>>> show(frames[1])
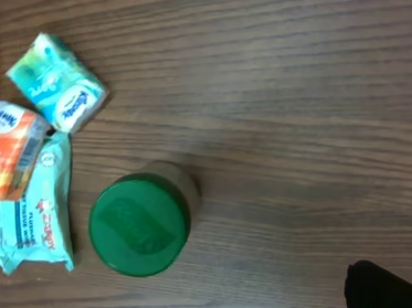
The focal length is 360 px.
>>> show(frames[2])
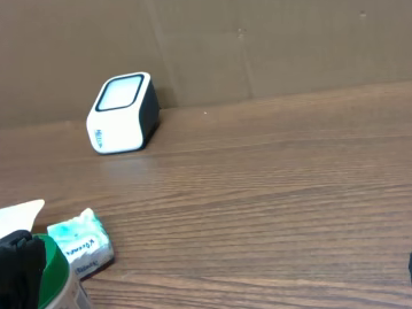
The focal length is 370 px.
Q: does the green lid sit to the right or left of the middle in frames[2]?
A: left
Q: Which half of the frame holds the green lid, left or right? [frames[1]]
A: left
